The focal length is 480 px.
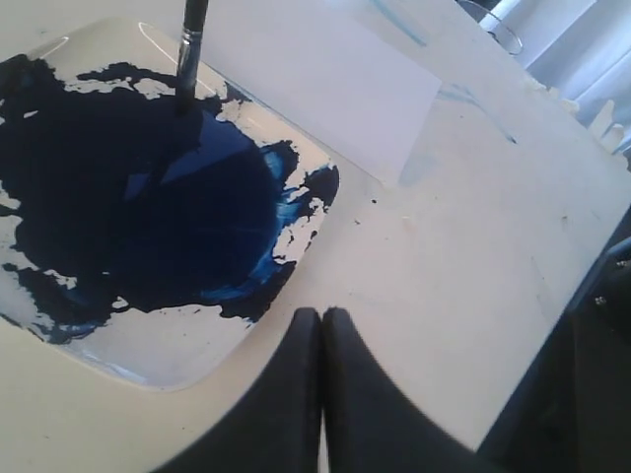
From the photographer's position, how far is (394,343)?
13.73 inches

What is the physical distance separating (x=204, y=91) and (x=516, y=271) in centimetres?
31.7

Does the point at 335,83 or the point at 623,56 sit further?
the point at 623,56

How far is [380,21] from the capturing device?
1.979ft

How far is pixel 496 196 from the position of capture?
0.492m

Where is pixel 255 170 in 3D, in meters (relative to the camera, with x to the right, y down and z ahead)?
(-0.045, -0.034, 0.376)

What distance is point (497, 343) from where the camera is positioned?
1.280 feet

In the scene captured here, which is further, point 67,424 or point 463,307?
point 463,307

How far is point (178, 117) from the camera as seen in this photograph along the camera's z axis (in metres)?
0.378

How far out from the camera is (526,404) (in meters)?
0.366

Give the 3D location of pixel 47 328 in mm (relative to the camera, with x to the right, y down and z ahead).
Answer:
(-140, 60, 257)

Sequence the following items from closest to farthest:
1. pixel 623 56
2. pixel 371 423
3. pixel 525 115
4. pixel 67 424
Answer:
pixel 371 423 < pixel 67 424 < pixel 525 115 < pixel 623 56

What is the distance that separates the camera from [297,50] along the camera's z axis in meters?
0.495

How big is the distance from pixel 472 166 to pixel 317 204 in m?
0.218

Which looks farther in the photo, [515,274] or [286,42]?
[286,42]

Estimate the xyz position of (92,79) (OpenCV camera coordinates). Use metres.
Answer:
(-0.165, -0.100, 0.363)

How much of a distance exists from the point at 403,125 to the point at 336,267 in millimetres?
200

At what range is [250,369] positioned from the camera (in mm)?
298

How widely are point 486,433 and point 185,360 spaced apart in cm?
21.5

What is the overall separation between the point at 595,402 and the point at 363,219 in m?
0.234

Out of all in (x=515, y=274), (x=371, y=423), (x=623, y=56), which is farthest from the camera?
(x=623, y=56)

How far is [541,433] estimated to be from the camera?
354 millimetres

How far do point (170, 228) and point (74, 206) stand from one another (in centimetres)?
5.9
